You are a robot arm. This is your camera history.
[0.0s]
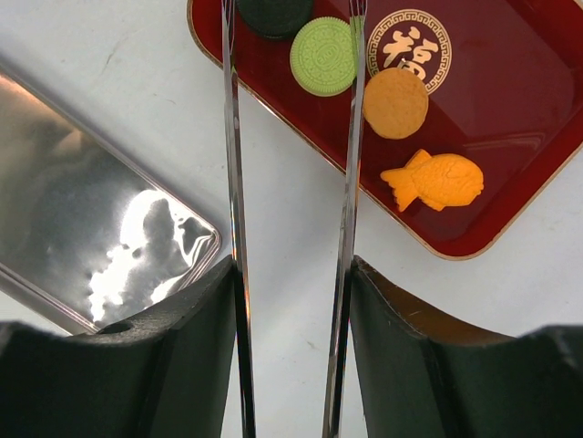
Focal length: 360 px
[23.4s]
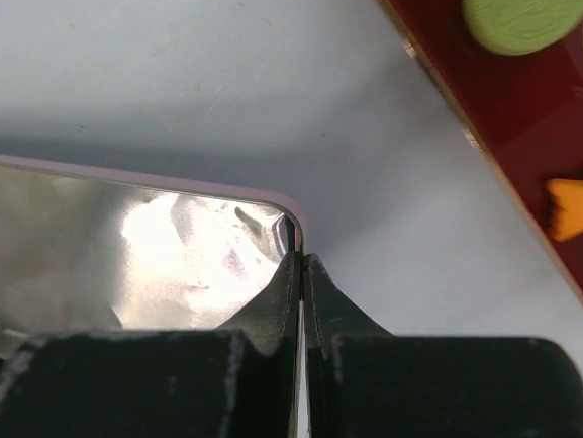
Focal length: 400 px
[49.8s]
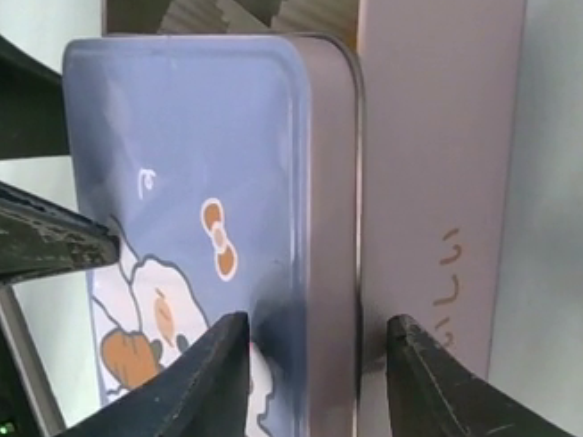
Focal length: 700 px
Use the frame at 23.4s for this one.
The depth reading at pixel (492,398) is 3 centimetres.
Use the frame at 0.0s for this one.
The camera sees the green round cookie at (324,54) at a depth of 21 centimetres.
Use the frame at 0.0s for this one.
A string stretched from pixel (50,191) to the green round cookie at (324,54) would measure 19 centimetres.
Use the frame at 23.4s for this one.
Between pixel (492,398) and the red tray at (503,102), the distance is 16 centimetres.
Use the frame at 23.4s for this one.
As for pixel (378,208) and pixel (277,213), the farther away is pixel (378,208).
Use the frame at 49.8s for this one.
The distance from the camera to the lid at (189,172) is 17 centimetres.
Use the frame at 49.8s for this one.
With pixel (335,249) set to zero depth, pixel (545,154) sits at 2 centimetres.
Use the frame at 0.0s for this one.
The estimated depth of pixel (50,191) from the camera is 23 centimetres.
